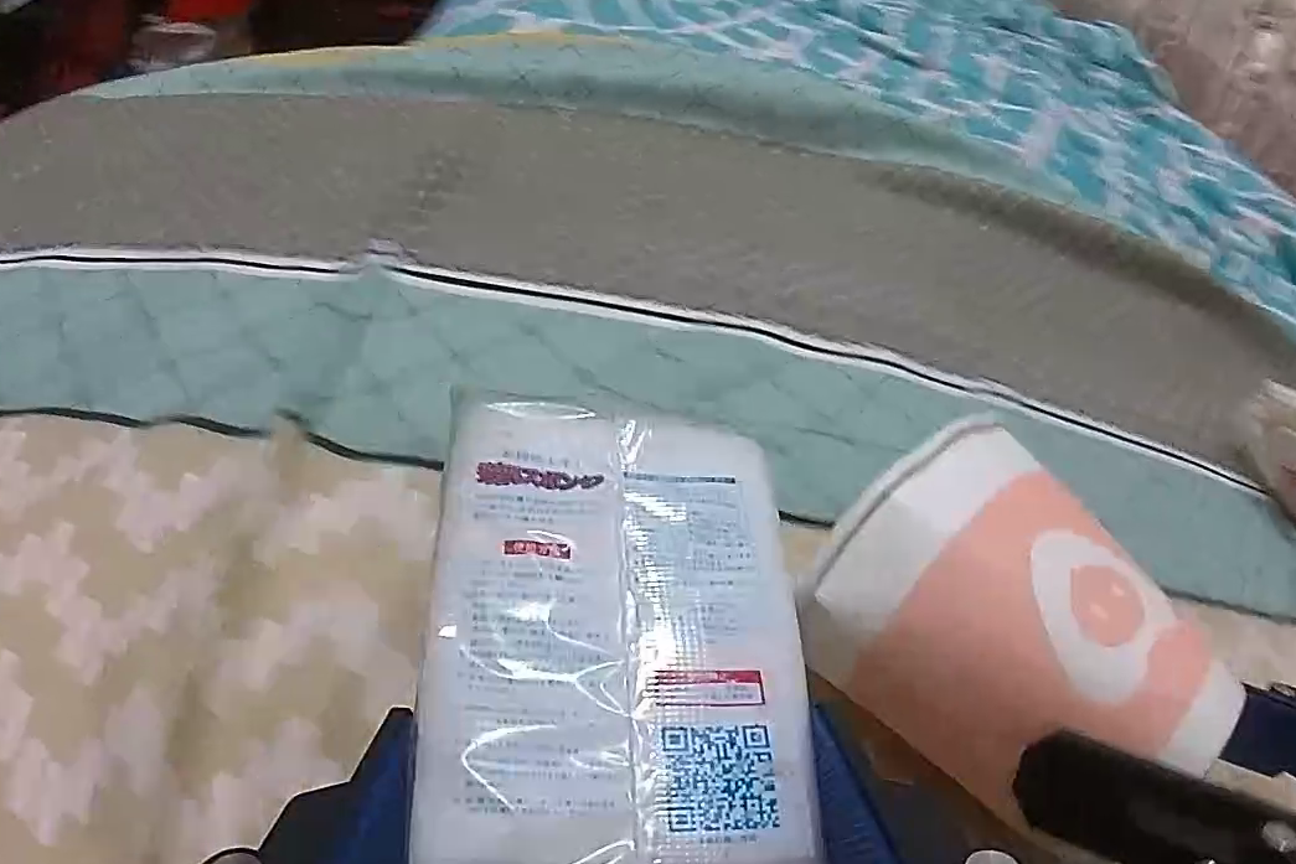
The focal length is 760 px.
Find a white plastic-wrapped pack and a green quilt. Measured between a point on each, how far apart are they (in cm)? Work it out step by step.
White plastic-wrapped pack: at (610, 674), depth: about 10.6 cm
Green quilt: at (514, 339), depth: about 21.9 cm
Gap across the image: about 8.4 cm
Depth gap = 21.9 - 10.6 = 11.3 cm
Distance = sqrt(gap across the image^2 + depth gap^2) = sqrt(8.4^2 + 11.3^2) = 14.1 cm
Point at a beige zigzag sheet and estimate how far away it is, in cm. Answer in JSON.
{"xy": [79, 600], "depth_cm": 13.7}
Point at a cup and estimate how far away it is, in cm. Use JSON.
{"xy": [995, 625], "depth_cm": 12.2}
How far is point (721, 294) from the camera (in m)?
0.263
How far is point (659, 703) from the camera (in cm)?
10.4
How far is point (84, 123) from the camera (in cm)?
31.8
